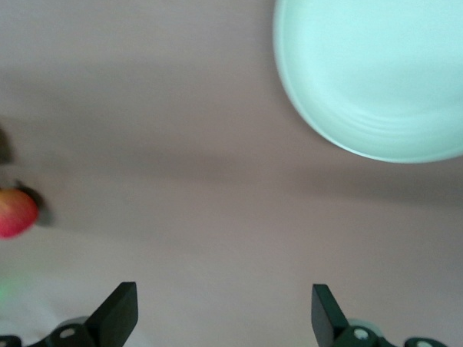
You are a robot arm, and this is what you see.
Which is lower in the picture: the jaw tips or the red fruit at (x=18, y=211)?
The jaw tips are lower in the picture.
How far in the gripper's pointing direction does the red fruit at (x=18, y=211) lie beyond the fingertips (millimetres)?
Roughly 280 millimetres ahead of the tips.
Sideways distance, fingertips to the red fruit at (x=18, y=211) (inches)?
My estimate is 12.9 inches to the left.
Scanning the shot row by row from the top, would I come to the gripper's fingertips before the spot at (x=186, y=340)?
Yes.
